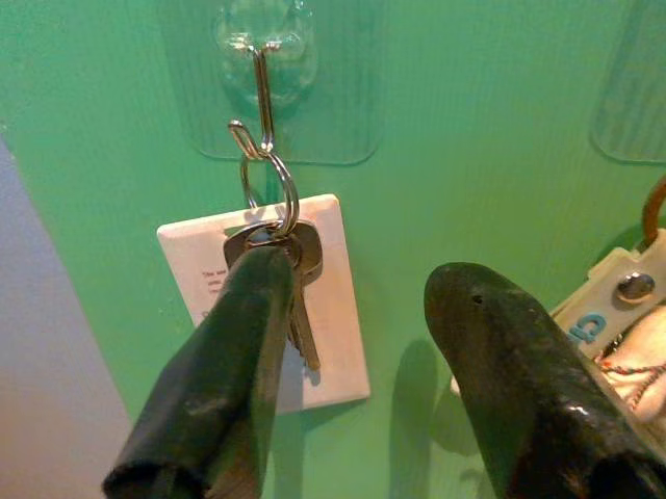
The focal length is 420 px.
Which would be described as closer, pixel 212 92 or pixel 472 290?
pixel 472 290

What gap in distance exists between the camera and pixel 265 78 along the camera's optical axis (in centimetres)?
11.0

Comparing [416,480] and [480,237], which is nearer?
[480,237]

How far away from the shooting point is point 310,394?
15.8 cm

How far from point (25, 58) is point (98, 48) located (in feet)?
0.083

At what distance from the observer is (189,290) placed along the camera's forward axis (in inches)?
5.27

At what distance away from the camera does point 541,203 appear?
11.9 cm

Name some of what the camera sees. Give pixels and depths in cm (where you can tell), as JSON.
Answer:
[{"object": "keys", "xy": [297, 276]}, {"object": "white rectangular tag", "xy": [334, 320], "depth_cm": 13.7}]

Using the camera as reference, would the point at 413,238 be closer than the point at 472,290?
No

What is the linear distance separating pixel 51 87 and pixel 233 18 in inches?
2.61

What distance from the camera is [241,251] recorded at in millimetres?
124

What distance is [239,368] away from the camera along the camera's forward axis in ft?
0.198

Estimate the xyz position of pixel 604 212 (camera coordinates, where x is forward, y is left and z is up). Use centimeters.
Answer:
(11.8, -7.7, 0.9)

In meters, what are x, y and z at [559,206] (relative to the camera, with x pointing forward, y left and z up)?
(0.119, -0.065, 0.010)

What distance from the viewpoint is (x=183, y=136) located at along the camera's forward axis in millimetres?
128

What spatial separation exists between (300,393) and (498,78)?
12.5 cm

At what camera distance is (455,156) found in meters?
0.117

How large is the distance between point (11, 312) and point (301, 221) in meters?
0.205
